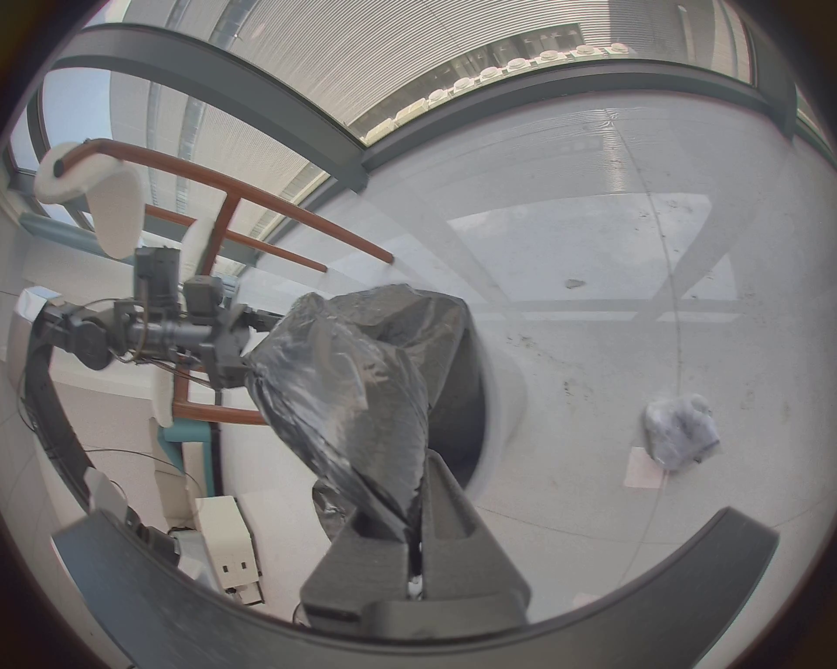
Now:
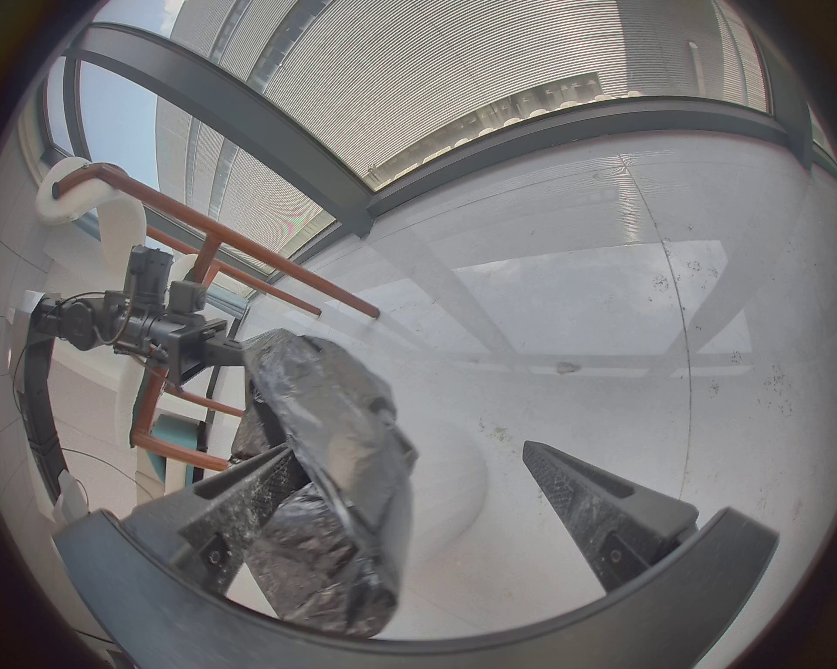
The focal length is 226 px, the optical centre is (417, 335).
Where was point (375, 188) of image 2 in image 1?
[367, 143]
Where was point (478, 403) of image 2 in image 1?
[497, 321]
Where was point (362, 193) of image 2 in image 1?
[354, 148]
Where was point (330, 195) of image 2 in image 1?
[324, 152]
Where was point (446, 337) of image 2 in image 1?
[460, 271]
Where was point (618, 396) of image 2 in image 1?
[612, 302]
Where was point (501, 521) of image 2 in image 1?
[531, 416]
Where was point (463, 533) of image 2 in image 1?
[500, 435]
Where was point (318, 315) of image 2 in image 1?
[321, 274]
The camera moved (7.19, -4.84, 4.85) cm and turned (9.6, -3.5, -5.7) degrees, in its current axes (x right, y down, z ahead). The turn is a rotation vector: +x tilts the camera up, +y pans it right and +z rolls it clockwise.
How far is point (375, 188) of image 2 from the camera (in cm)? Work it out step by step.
In image 1: (367, 143)
Lens distortion: too large to triangulate
Estimated depth ≈ 78.9 cm
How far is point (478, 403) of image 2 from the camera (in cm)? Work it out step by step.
In image 1: (497, 321)
Lens distortion: small
Without the rotation = (497, 321) rotated by (-9.6, 3.5, 5.7) degrees = (513, 368)
Parallax in x = 513 − 478 = 35 px
Pixels from centre = 513 − 417 = 96 px
Depth = (focal length × move right − pixels from centre × move ahead) / parallax = (226 × 7.19 − 96 × 4.85) / 35 = (1624.94 − 465.6) / 35 = 1159.34 / 35 = 33.1 cm
